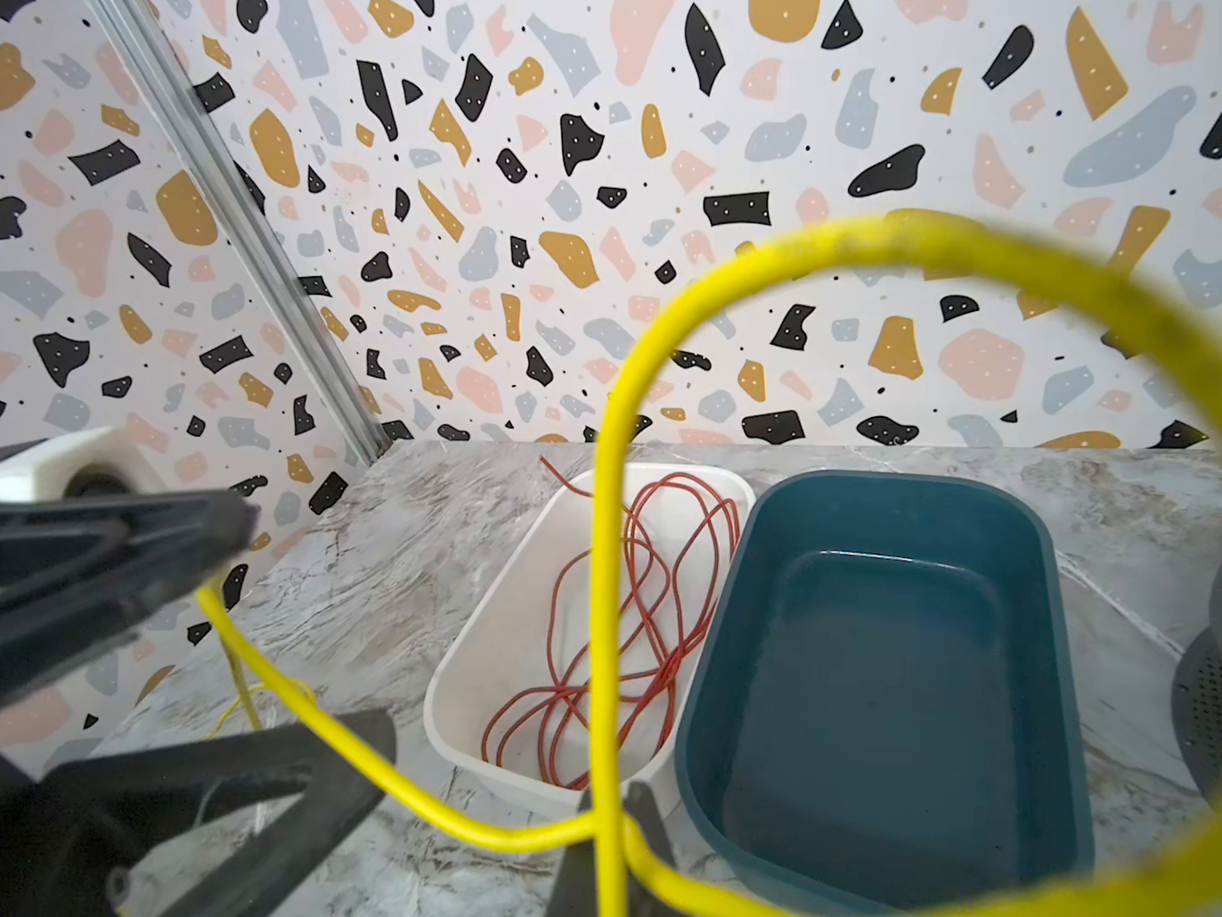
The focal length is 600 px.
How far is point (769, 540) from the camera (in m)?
0.409
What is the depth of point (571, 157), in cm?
49.8
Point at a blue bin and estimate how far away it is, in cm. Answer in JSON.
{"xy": [882, 777], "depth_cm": 31.4}
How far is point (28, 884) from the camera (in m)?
0.105
